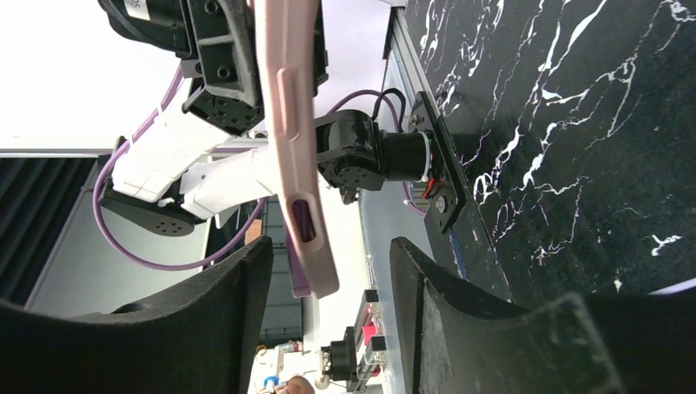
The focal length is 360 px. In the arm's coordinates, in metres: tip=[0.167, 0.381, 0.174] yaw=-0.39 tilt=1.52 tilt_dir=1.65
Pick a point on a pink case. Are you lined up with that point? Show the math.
Pink case: pixel (293, 22)
Going straight down, the gripper lands at: (656, 243)
Error right in the picture ≈ 0.086 m (as if seen from straight overhead; perspective puts the point's pixel left of the landing spot)
Error up in the picture ≈ 0.035 m
Picture right, in the arm's axes = (cos(yaw), sin(yaw)) = (cos(-0.39), sin(-0.39)) = (0.925, -0.380)
Picture up, in the arm's axes = (-sin(yaw), cos(yaw)) = (0.380, 0.925)
Move = error right · picture right + error up · picture up = 0.086 · (0.925, -0.380) + 0.035 · (0.380, 0.925) = (0.093, 0.000) m
Target = tip + move = (0.167, 0.381) + (0.093, 0.000) = (0.260, 0.381) m
Length of the move = √(0.093² + 0.000²) = 0.093 m
Lined up (within 0.02 m)? 0.093 ≥ 0.02, so no
